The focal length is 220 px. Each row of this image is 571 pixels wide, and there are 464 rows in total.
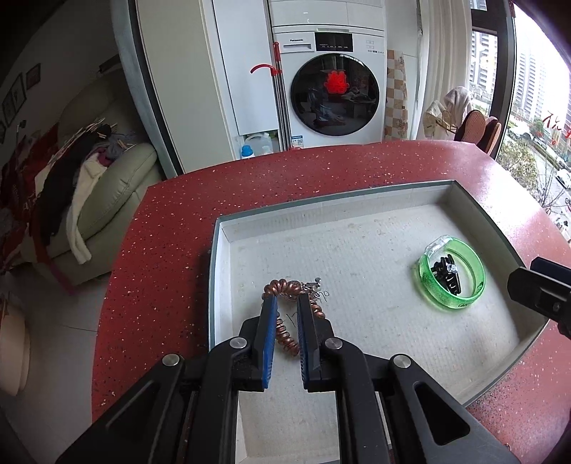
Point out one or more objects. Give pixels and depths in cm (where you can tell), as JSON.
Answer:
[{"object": "copper spiral hair tie", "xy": [285, 287]}, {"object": "green translucent bangle", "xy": [451, 276]}, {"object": "red speckled table", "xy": [160, 250], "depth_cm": 24.2}, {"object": "washing machine", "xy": [335, 93], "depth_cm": 94.8}, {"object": "shallow white tray", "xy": [357, 199], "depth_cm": 21.7}]

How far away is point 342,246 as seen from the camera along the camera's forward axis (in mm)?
208

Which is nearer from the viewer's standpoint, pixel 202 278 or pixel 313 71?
pixel 202 278

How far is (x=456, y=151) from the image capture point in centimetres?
34.0

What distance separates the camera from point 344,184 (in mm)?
280

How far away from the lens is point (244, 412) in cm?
12.1

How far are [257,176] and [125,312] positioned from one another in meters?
0.257

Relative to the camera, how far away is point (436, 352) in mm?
128

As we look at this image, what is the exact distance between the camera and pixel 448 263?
0.527 ft

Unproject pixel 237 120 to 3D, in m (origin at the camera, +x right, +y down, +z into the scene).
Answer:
(-0.284, -0.691, 1.070)

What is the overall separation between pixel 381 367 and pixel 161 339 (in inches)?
7.33

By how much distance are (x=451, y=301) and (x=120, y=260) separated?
0.381 metres

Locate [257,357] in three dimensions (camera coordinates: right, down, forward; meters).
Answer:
(-0.011, 0.042, 0.072)

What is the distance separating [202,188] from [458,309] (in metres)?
0.362

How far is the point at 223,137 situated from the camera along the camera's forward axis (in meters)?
0.836

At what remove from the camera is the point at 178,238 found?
0.250 meters

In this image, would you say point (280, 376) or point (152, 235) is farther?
point (152, 235)

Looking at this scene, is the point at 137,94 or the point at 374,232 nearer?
the point at 374,232
